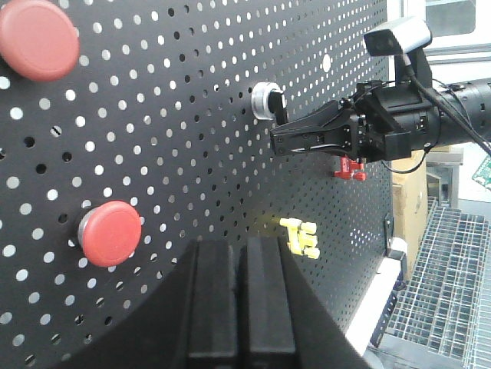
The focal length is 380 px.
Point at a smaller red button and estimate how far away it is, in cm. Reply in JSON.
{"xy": [110, 232], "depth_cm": 23.2}
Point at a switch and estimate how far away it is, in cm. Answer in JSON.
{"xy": [268, 101], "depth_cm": 36.0}
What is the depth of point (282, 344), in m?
0.070
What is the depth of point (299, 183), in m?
0.463
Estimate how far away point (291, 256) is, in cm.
9.8
